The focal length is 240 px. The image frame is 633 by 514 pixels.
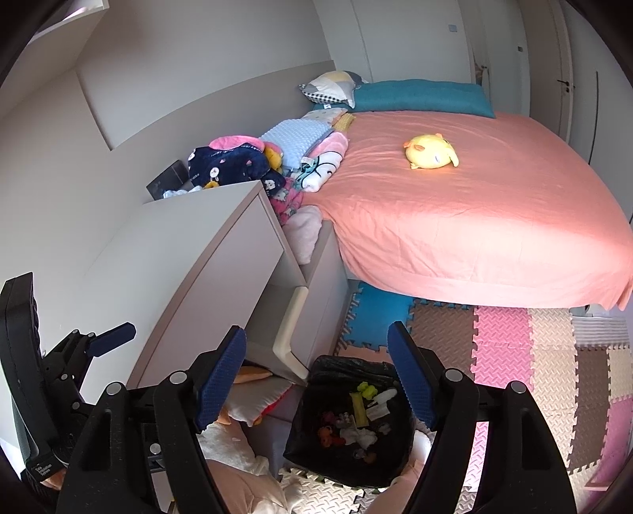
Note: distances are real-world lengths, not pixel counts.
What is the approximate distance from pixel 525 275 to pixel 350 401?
0.778 m

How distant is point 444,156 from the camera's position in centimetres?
75.7

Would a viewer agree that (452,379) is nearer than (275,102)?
Yes

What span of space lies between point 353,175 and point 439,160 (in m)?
0.344

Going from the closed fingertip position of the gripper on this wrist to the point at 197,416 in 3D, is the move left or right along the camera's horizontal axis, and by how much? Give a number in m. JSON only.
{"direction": "left", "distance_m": 0.041}

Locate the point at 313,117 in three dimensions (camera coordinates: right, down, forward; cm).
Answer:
(-1.8, -94.1, 132.4)

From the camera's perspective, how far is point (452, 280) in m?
0.787

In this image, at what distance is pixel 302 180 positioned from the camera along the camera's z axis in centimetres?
82.9

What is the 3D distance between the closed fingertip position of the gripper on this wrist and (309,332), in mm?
574

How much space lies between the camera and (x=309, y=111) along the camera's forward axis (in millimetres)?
1597

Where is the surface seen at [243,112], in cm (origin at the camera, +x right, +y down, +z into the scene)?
(-36.1, -76.0, 98.1)

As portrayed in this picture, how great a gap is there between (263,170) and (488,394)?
2.325 ft

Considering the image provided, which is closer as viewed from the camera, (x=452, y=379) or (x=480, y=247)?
(x=452, y=379)

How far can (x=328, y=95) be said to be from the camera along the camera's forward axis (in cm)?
143.9

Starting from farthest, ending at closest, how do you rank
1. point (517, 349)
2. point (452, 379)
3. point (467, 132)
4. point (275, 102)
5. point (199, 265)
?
point (275, 102) > point (467, 132) > point (517, 349) > point (199, 265) > point (452, 379)

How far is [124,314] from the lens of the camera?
279mm

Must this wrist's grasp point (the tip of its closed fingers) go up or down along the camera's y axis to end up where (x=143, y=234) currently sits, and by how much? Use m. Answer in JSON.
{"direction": "up", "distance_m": 0.108}

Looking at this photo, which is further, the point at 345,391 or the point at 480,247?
the point at 345,391

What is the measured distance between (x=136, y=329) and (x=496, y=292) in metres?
1.054

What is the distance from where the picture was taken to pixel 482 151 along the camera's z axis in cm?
83.6

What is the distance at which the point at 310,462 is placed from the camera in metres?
0.518

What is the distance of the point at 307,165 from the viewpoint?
0.856 m

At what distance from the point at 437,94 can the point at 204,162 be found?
1.625 meters

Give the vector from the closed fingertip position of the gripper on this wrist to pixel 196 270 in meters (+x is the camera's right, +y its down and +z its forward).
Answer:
(-0.170, -0.031, 0.182)

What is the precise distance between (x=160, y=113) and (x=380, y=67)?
2.477m

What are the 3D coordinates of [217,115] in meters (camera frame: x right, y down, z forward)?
(-0.430, -0.654, 0.837)

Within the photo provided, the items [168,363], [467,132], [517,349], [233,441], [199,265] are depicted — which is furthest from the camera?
[467,132]
